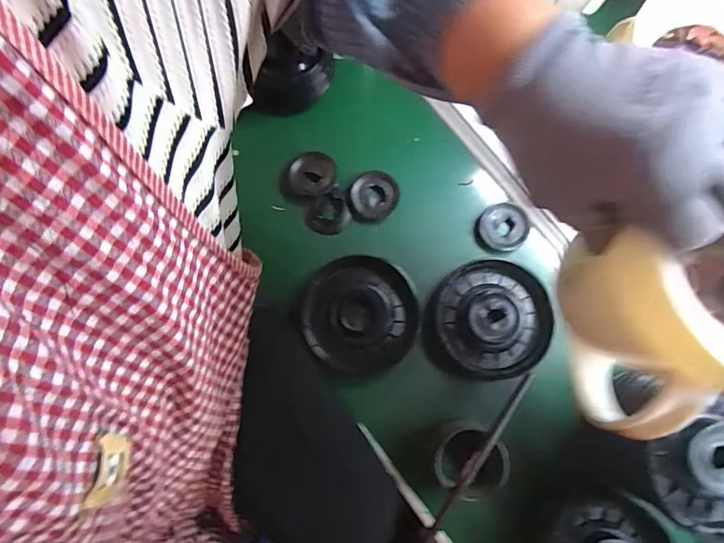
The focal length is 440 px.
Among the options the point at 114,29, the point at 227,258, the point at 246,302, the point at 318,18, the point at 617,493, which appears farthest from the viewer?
the point at 617,493

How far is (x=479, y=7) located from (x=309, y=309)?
38.0 cm

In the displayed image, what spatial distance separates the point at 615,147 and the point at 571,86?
3.6 centimetres

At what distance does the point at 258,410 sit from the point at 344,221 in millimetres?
247

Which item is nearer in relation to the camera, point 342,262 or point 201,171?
point 201,171

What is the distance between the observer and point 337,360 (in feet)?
1.742

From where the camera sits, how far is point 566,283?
1.037 feet

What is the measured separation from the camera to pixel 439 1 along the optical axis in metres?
0.222

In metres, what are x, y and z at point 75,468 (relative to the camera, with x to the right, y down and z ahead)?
(-0.146, 0.101, 0.225)

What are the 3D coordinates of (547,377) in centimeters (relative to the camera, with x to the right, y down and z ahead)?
(21.5, 12.3, 51.0)

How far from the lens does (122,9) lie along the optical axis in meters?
0.195

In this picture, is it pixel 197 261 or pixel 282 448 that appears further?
pixel 282 448

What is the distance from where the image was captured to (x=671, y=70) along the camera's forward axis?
0.627ft

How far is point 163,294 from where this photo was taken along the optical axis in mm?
251

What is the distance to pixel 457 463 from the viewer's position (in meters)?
0.469

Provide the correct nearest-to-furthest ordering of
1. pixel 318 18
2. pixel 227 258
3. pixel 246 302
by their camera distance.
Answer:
pixel 318 18
pixel 227 258
pixel 246 302

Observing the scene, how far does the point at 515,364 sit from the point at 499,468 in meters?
0.120

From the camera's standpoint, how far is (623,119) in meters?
0.188

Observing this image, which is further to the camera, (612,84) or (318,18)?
(318,18)

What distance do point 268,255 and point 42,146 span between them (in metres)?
0.384

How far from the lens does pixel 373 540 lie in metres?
0.465

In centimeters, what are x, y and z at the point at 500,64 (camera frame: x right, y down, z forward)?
(6.6, -9.9, 21.0)

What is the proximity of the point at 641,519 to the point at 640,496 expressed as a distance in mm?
31
